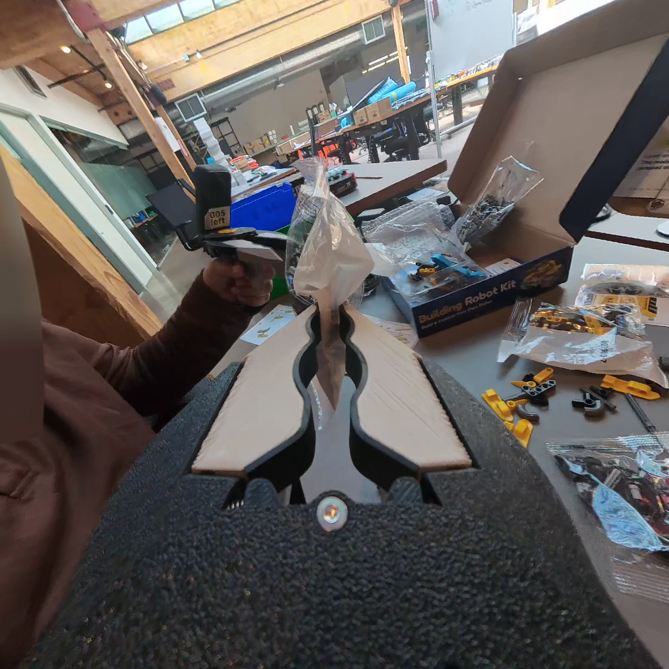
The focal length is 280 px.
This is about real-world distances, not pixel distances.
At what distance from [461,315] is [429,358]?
3.31 inches

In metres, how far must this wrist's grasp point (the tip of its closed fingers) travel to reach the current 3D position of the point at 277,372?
0.070

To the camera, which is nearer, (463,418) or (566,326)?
(463,418)

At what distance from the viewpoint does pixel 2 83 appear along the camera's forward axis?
344.9 cm

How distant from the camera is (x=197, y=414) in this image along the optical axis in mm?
76

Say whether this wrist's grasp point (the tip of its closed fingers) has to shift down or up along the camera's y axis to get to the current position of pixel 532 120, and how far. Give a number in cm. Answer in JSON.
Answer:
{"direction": "up", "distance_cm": 35.0}

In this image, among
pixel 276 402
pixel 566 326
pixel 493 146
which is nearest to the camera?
pixel 276 402

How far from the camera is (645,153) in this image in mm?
368

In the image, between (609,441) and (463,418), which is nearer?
(463,418)

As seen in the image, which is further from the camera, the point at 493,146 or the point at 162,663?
the point at 493,146

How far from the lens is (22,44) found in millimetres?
3486

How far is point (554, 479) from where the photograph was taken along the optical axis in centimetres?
24.0

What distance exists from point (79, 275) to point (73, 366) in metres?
0.571

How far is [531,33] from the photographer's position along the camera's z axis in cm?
331.5

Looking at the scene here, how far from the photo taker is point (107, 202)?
442.5 centimetres

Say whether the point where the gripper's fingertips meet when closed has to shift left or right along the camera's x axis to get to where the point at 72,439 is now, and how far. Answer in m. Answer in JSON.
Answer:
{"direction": "left", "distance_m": 0.297}

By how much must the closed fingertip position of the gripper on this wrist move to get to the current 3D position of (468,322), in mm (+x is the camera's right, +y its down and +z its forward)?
(199, -3, 262)

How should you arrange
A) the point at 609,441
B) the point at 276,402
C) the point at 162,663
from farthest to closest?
the point at 609,441 → the point at 276,402 → the point at 162,663

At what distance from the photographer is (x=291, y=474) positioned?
0.233 ft

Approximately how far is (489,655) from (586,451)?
29.5cm

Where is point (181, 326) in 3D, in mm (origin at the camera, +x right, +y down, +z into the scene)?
(-239, -12, 438)

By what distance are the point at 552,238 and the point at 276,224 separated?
0.758 meters

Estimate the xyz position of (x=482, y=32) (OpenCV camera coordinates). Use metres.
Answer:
(1.351, -2.758, 2.564)

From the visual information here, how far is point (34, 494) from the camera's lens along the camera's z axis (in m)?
0.273

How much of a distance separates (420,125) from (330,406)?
416.7 cm

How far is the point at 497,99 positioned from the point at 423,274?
0.367m

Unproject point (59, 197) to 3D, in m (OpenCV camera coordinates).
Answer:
(-3.425, -1.709, 3.491)
